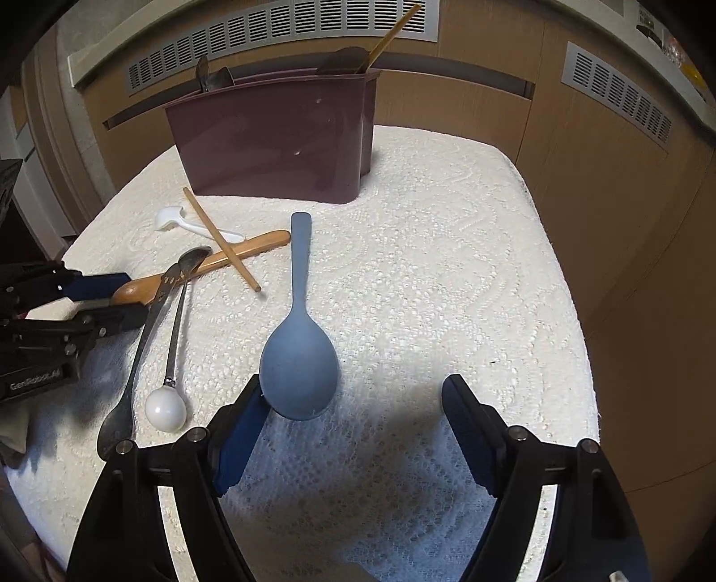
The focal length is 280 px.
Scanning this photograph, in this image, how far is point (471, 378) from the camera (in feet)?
0.412

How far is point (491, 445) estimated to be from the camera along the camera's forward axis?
0.222ft

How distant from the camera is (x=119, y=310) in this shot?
0.117 metres

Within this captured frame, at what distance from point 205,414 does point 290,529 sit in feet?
0.224

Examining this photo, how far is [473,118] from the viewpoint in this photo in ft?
1.035

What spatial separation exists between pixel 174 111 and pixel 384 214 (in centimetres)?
21.1

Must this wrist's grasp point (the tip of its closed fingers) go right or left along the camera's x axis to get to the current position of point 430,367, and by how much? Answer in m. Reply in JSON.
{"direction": "right", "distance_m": 0.035}

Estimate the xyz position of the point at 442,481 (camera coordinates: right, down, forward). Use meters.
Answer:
(0.037, 0.076, 0.097)

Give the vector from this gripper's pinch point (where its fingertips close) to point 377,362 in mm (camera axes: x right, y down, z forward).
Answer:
(9, -8, 3)

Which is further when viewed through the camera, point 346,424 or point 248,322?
point 248,322

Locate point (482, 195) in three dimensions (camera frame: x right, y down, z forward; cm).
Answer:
(11.9, -10.3, 22.9)

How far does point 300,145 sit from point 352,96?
55mm

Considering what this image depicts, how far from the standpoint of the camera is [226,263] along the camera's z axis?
17.0cm

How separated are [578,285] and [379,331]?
25.85 inches

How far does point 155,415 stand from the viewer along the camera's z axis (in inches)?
3.88

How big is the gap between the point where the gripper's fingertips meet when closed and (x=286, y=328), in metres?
0.044

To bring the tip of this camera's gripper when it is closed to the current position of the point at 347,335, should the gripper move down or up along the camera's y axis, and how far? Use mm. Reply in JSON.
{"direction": "up", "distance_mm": 20}

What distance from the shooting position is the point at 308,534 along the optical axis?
3.25 inches

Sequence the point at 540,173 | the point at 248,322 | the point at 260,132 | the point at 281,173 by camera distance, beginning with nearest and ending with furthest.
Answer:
the point at 248,322, the point at 260,132, the point at 281,173, the point at 540,173

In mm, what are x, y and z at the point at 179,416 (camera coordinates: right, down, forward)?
(-86, 55, 105)

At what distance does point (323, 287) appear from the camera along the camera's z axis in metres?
0.161

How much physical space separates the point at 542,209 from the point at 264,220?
1.546ft

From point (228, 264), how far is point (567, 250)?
0.609 metres

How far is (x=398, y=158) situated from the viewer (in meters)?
0.271

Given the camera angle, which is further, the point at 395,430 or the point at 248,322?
the point at 248,322

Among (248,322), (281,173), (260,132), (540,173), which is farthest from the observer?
(540,173)

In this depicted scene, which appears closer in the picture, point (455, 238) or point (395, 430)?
point (395, 430)
